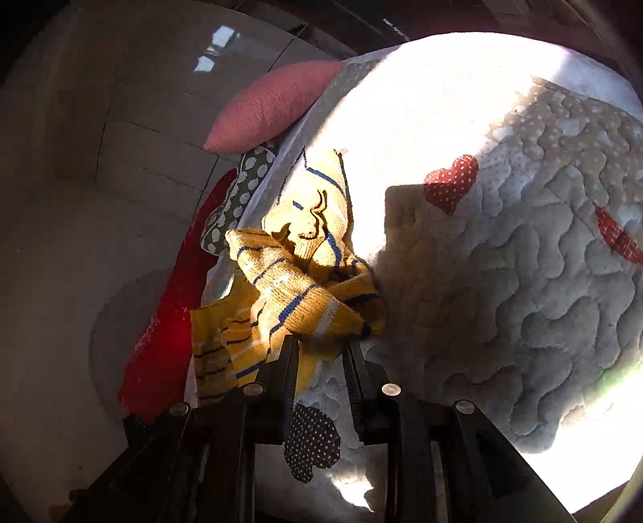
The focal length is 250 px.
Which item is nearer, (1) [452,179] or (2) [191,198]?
(1) [452,179]

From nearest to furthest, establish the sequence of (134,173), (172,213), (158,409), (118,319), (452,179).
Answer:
(452,179)
(158,409)
(118,319)
(134,173)
(172,213)

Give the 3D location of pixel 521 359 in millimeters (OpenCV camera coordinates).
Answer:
(88, 36, 75)

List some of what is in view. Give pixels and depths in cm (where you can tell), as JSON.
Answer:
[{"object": "sweater", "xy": [305, 290]}, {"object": "quilt", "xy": [502, 282], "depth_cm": 9.5}, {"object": "red blanket", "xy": [160, 342], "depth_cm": 77.6}]

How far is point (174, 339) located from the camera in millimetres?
801

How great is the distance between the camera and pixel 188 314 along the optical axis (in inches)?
33.54

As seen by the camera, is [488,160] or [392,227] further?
[392,227]

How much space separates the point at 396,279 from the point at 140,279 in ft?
7.12

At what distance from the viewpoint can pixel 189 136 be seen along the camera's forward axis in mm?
1755

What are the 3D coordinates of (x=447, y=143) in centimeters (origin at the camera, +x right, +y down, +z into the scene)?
(9.7, -10.0, 14.7)

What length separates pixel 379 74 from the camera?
0.27 metres

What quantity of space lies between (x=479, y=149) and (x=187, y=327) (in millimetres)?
978

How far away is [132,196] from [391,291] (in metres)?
2.86

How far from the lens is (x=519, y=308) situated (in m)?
0.08

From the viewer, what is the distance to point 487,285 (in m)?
0.10

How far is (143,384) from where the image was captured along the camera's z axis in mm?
714

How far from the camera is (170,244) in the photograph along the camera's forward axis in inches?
82.93

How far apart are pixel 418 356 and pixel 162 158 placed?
258.0 centimetres
